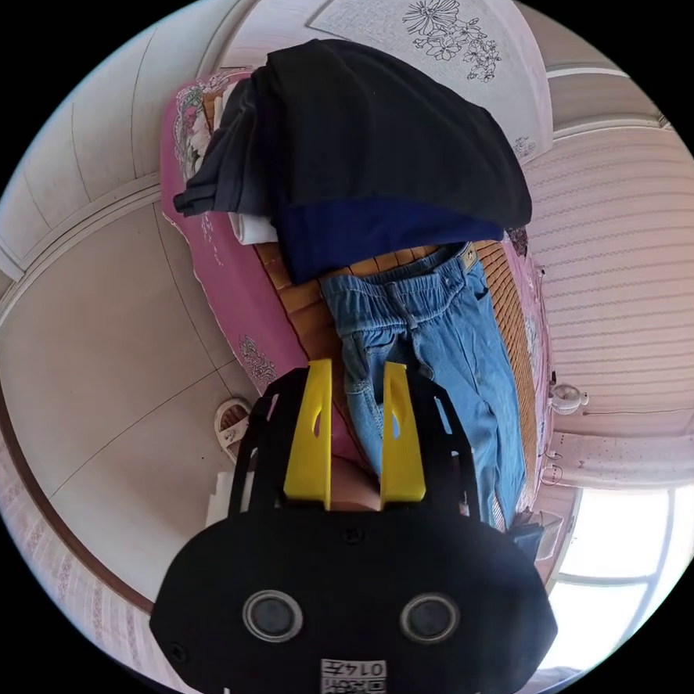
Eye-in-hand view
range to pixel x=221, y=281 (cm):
26
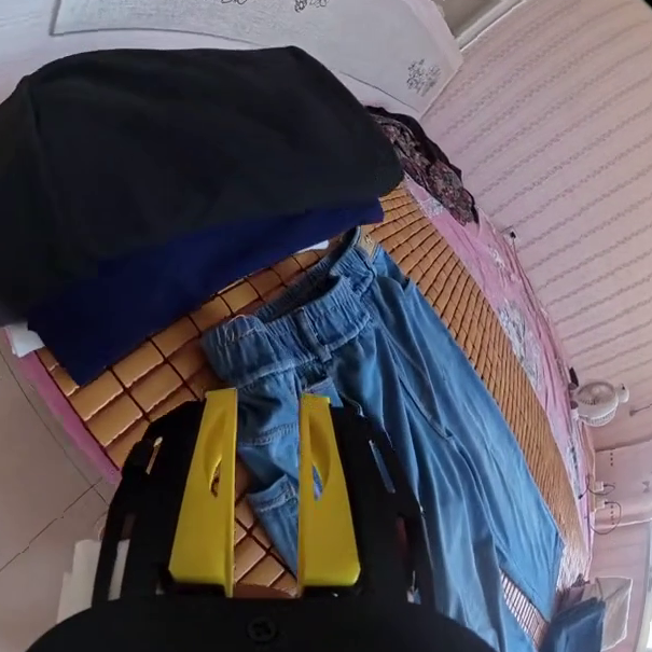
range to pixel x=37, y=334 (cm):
15
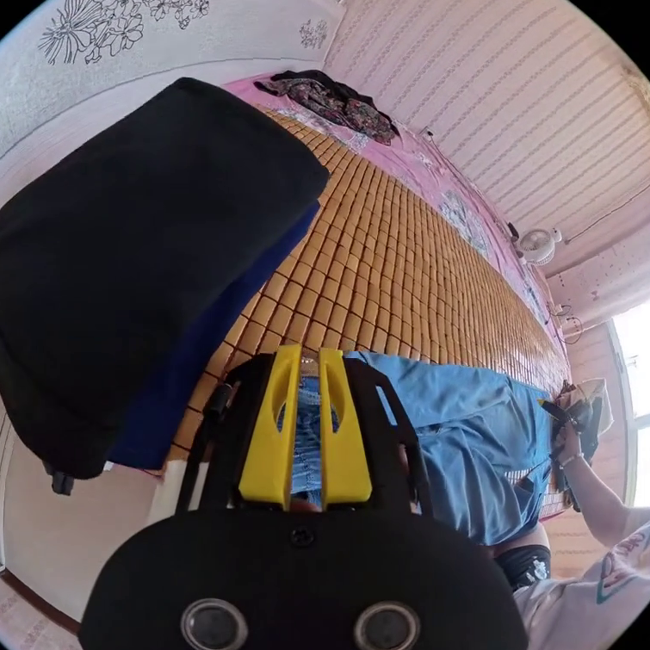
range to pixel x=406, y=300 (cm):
43
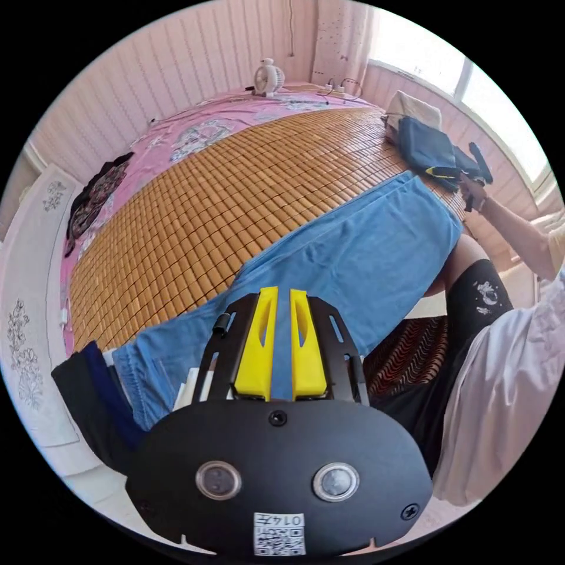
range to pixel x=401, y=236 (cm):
34
